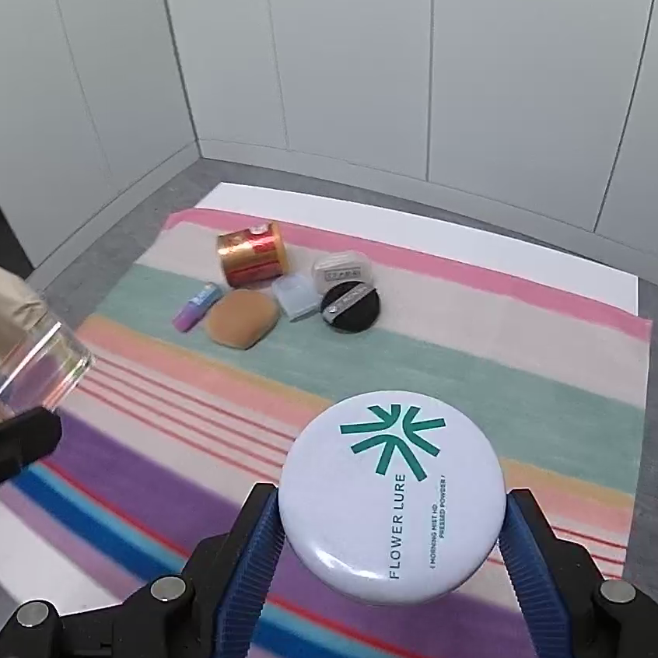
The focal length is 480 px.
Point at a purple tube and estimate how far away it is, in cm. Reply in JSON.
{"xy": [205, 299], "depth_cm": 43.3}
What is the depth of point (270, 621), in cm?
27.9
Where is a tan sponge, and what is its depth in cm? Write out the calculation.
Location: (239, 320)
Opposite edges: (215, 341), (267, 294)
Size in the image = √((267 - 215)² + (341 - 294)²) = 70 px
Physical size ≈ 6.5 cm
Depth = focal length · physical size / size in the image = 480 · 6.5 / 70 = 44.6 cm
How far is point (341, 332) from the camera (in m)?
0.423
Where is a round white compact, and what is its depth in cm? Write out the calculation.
Location: (391, 495)
Opposite edges: (279, 497), (505, 497)
Size in the image = 505 - 279 = 226 px
Physical size ≈ 4.9 cm
Depth = focal length · physical size / size in the image = 480 · 4.9 / 226 = 10.4 cm
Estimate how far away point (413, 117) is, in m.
1.088
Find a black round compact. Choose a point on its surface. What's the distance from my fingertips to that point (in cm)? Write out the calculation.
Where the fingertips would meet: at (391, 504), depth ≈ 12.9 cm
Black round compact: at (352, 306), depth ≈ 42.0 cm
Forward = object depth - fingertip depth = 42.0 - 12.9 = 29.1 cm
Right of the fingertips ≈ -3.1 cm
Down from the fingertips ≈ -9.5 cm
Distance = √(forward² + right² + down²) = √(29.1² + (-3.1)² + (-9.5)²) = 30.8 cm
